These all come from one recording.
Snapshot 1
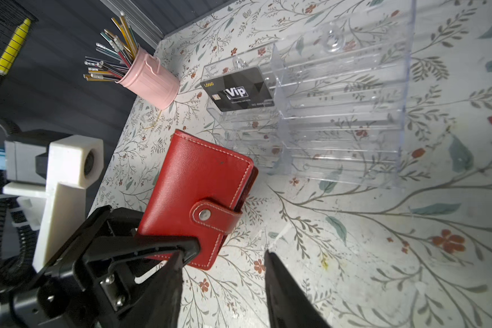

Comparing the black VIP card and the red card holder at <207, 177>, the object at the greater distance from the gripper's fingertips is the black VIP card.
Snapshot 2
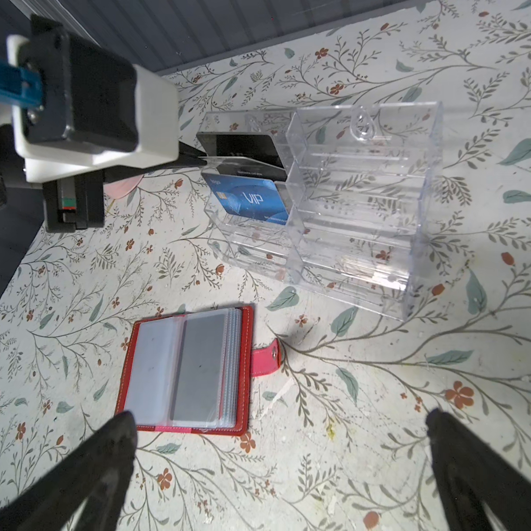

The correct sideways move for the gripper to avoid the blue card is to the right.
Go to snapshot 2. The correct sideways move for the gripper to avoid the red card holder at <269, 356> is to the right.
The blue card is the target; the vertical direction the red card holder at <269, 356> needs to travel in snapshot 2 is up.
